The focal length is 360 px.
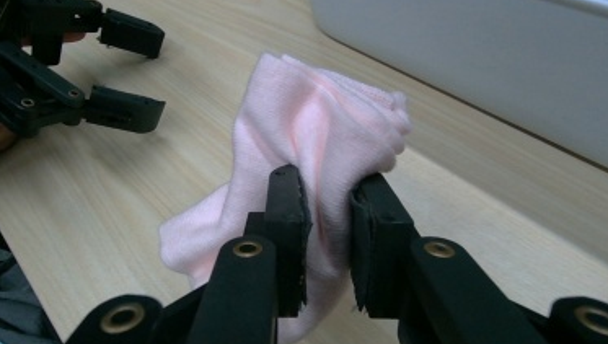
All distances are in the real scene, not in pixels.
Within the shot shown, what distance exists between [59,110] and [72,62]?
0.439 ft

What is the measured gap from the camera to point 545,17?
0.135 meters

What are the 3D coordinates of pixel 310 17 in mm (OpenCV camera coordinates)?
(5, -116, 264)

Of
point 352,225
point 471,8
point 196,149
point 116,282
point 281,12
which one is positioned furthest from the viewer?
point 281,12

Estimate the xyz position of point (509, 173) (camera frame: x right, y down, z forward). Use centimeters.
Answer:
(10.3, 0.1, 18.0)

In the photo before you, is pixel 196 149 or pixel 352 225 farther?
pixel 196 149

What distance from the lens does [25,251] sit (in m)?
0.196

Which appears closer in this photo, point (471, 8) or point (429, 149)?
point (471, 8)

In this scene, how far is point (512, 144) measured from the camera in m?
0.188

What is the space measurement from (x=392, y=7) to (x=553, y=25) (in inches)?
2.96

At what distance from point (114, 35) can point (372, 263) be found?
252mm

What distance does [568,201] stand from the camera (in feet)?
0.556

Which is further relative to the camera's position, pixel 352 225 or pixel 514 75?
pixel 514 75

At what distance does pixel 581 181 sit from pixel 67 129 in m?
0.308

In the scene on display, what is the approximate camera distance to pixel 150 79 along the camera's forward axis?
256 mm

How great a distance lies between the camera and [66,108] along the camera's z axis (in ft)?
0.586

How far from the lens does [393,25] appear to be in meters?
0.194

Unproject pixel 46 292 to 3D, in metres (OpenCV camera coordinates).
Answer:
(-0.136, 0.064, 0.181)

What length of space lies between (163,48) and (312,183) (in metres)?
0.234

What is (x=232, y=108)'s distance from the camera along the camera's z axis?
229 mm

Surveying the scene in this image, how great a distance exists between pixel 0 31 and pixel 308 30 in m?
0.182

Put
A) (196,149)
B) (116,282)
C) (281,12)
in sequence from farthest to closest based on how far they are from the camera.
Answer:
(281,12) > (196,149) > (116,282)

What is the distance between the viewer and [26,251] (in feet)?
0.642
